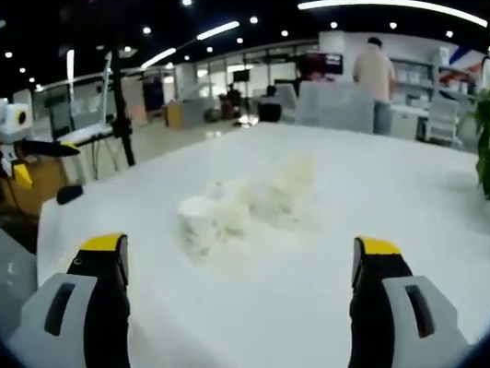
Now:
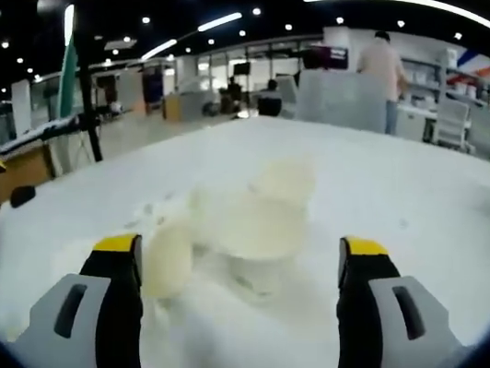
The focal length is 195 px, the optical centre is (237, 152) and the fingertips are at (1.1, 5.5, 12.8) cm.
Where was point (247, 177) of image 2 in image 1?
[257, 178]
